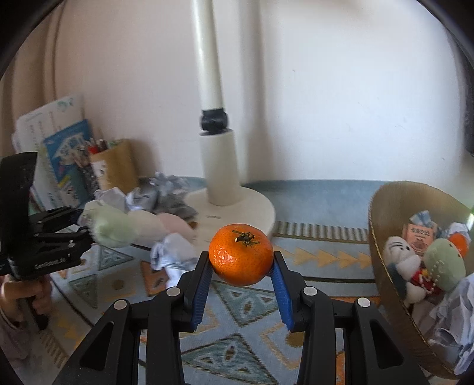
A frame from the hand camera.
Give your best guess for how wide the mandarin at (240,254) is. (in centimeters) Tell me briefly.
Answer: Measured across, the mandarin at (240,254) comes to 4.0 centimeters.
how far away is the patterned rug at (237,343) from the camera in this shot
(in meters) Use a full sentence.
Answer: Seen from the camera, the patterned rug at (237,343) lies at a depth of 0.121 meters.
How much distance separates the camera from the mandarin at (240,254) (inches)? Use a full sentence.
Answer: Relative to the camera, the mandarin at (240,254) sits at a depth of 4.0 inches.
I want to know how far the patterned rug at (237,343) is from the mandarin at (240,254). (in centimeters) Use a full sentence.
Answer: The mandarin at (240,254) lies at a distance from the patterned rug at (237,343) of about 8.7 centimeters.
